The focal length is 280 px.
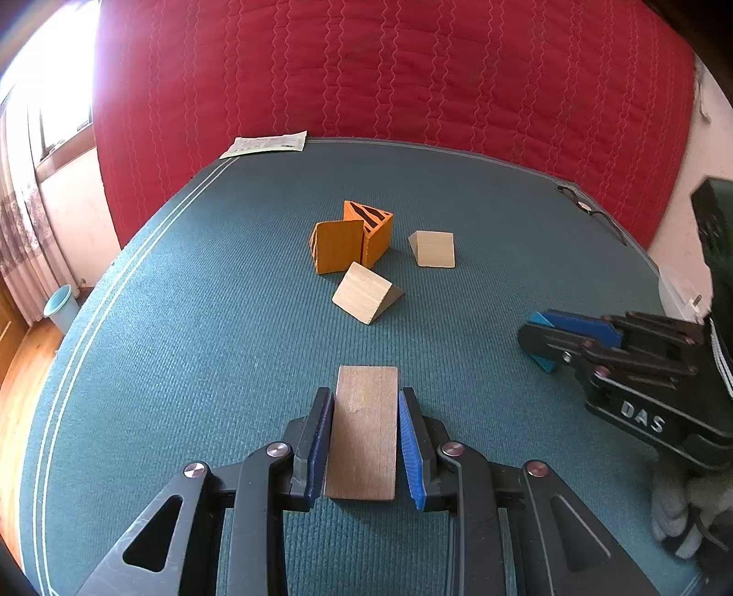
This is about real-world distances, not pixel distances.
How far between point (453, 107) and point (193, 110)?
523 millimetres

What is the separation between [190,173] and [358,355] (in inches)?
23.91

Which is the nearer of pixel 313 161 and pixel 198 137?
pixel 313 161

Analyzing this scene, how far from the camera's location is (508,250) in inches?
9.28

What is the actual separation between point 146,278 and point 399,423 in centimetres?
22.0

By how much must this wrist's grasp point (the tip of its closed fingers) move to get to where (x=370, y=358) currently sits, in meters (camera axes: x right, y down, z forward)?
(0.001, -0.016, 0.018)

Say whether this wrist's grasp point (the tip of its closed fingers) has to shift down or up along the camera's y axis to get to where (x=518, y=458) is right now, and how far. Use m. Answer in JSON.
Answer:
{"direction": "down", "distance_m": 0.032}

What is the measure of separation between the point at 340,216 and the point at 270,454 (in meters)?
0.219

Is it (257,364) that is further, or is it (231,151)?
(231,151)

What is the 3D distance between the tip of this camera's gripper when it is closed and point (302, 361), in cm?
4.0

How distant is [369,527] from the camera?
94mm

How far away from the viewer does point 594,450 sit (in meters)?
0.114

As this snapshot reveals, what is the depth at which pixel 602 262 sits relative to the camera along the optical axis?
0.257 metres

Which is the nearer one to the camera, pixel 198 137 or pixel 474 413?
pixel 474 413

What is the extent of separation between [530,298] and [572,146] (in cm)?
57.2

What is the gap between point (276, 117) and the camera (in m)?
0.417

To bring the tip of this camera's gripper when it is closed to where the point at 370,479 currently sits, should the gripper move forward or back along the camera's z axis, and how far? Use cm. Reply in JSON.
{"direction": "back", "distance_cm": 3.4}

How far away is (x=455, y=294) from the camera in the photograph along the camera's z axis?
0.614ft

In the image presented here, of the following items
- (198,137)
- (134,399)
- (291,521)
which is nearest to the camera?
(291,521)

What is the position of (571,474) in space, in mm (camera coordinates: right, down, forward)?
(107, 80, 106)

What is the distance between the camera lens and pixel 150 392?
119 millimetres

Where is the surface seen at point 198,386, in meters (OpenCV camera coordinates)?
(-0.090, 0.033, 0.127)

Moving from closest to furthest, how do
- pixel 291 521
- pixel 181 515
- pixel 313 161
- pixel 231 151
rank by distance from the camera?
pixel 181 515, pixel 291 521, pixel 313 161, pixel 231 151

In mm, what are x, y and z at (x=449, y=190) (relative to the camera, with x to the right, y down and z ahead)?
(99, -164, 314)

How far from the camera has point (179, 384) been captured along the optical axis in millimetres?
126

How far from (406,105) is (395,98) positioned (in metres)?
0.024

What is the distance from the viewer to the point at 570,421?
12.7 centimetres
